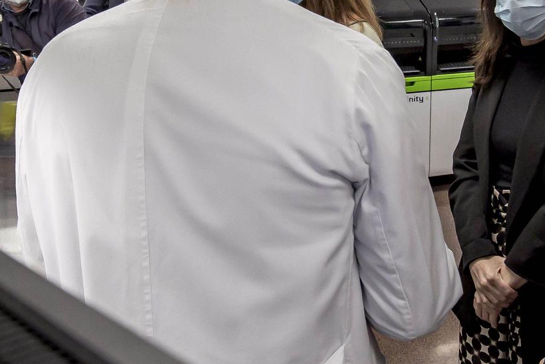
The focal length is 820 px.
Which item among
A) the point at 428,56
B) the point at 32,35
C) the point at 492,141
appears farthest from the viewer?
the point at 428,56

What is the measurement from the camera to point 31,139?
1.17 metres

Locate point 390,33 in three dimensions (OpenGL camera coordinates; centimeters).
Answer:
(65, 82, -453)

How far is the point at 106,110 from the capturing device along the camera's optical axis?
106cm

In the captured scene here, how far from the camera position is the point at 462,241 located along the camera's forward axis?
199 cm

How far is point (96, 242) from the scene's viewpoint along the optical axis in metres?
1.08

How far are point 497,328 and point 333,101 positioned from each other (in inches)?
43.2

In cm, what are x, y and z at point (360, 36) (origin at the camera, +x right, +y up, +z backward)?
(12, 19, -110)

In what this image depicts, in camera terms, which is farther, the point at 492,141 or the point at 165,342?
the point at 492,141

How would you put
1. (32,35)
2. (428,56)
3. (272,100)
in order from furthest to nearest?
(428,56) > (32,35) > (272,100)

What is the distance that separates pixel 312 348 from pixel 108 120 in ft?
1.40

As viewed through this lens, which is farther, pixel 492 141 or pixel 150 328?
pixel 492 141

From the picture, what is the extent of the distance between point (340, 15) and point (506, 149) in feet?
2.14

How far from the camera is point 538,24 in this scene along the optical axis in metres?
1.95

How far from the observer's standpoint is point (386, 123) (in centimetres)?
108

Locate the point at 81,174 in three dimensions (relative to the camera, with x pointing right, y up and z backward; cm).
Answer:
(-25, 1, -108)

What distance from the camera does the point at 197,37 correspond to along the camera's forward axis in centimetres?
105

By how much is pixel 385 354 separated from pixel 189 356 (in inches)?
92.3

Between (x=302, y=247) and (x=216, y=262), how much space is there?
0.39 feet

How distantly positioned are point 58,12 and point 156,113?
3.05 m

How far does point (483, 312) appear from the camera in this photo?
194 cm

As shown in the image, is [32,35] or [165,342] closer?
[165,342]

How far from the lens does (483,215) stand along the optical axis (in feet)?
6.48
